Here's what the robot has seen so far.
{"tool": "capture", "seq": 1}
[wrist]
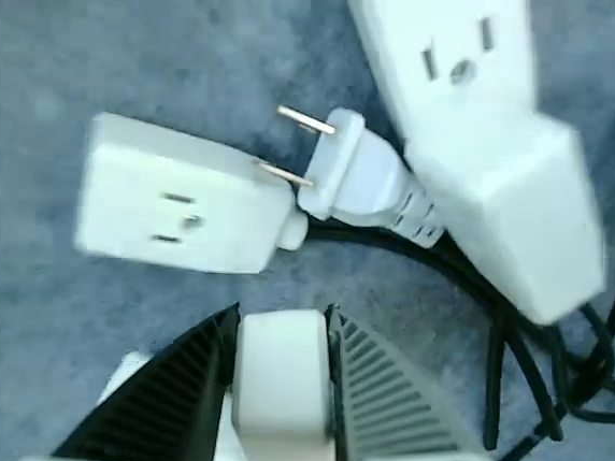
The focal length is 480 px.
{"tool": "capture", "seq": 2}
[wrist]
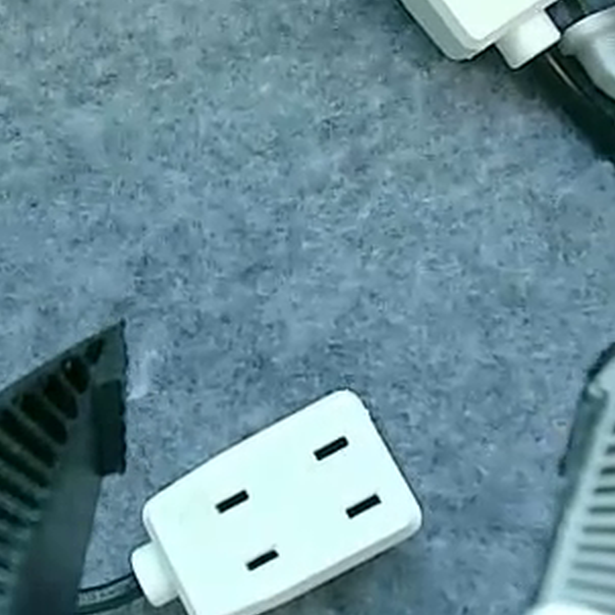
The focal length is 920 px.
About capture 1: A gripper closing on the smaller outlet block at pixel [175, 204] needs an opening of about 32 mm.
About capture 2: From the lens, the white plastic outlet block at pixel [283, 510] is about 172 mm away.
